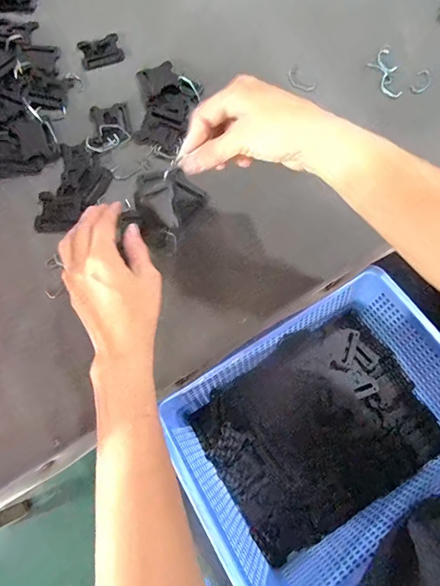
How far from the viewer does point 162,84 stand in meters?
0.450

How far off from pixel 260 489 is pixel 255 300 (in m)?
0.217

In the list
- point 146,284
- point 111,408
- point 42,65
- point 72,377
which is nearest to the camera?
point 111,408

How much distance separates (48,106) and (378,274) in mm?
427

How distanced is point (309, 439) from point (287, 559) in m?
0.128

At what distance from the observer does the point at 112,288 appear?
291mm

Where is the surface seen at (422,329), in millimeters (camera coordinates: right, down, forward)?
(219, 40, 414)

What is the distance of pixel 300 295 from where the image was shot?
39.0 centimetres

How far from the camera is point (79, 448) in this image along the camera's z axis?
34.9cm

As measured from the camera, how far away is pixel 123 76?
0.459 m

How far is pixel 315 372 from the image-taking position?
0.461 m

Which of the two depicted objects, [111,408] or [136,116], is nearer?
[111,408]

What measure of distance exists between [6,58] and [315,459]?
597mm

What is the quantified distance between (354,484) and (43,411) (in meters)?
0.340

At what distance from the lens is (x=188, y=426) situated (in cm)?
45.3

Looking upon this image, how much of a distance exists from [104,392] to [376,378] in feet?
1.053

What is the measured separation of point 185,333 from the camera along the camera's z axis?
0.372 m

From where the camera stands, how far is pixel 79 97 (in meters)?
0.452

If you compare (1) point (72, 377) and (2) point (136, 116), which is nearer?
(1) point (72, 377)

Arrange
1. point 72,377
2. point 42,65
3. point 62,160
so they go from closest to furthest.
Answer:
point 72,377 < point 62,160 < point 42,65

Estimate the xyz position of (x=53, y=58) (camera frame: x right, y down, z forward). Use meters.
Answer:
(-0.207, -0.292, 0.478)

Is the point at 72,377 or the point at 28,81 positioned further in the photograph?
the point at 28,81

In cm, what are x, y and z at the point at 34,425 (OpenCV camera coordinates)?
(-16.8, 11.9, 34.6)
